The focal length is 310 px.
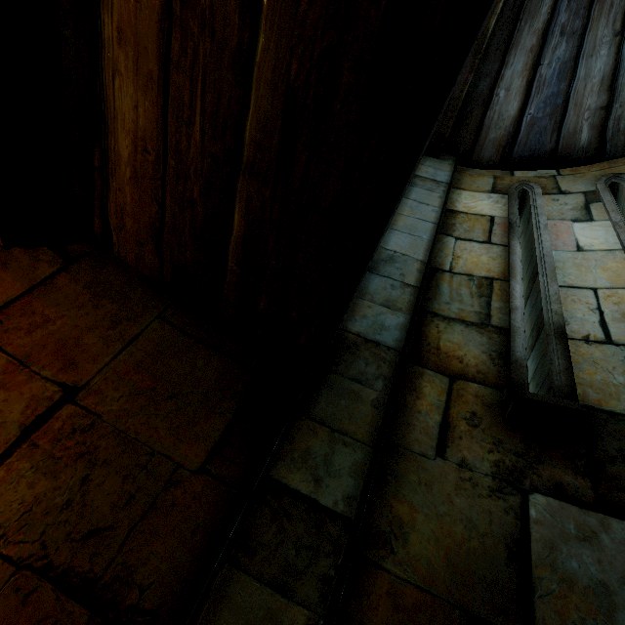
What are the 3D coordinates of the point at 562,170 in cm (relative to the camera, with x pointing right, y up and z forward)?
(345, 196, 432)

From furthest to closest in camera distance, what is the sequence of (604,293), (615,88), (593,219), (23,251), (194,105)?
(615,88), (593,219), (604,293), (23,251), (194,105)

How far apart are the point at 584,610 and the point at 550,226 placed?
3.38m

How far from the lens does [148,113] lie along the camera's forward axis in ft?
4.36

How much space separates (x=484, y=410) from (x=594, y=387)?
73cm

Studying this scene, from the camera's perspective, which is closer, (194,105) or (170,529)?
(194,105)

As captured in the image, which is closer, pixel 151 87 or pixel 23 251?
pixel 151 87

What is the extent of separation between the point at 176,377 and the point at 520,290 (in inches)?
115

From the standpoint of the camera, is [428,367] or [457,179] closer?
[428,367]

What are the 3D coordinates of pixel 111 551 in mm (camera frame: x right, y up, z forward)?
(-911, -1083, 1418)

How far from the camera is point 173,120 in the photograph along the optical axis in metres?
1.30

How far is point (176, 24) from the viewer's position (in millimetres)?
1053

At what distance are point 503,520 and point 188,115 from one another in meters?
2.41

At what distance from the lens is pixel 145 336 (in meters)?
2.02

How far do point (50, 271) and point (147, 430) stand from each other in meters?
1.19

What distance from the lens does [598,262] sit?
2859 mm

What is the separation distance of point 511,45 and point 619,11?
38.0 inches

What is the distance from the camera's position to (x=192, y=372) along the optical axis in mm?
1991

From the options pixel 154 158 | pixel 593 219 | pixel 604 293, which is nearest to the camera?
pixel 154 158

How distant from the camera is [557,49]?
143 inches

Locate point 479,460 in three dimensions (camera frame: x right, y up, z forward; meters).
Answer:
(0.98, -0.86, 1.82)

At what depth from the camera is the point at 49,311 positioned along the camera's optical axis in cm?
187

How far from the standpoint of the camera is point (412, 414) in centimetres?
204
